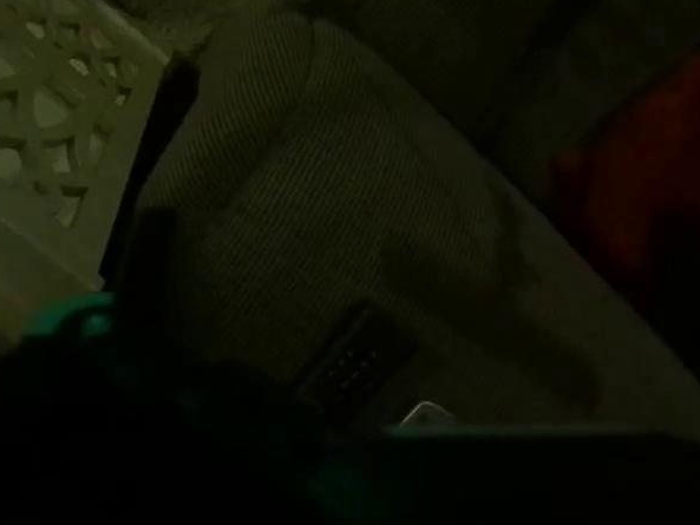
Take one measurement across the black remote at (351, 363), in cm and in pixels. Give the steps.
True size: about 5.2 cm
Edges: (324, 341), (382, 388)
Apparent size = sqrt((382 - 324)^2 + (388 - 341)^2) = 75 px
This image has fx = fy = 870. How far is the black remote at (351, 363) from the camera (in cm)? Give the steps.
Distance = focal length * true size / apparent size = 870 * 5.2 / 75 = 60.3 cm
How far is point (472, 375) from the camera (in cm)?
64.6
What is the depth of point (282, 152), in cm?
66.2
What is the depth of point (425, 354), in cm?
63.7
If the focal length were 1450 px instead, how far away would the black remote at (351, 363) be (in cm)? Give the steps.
Distance = focal length * true size / apparent size = 1450 * 5.2 / 75 = 100.5 cm
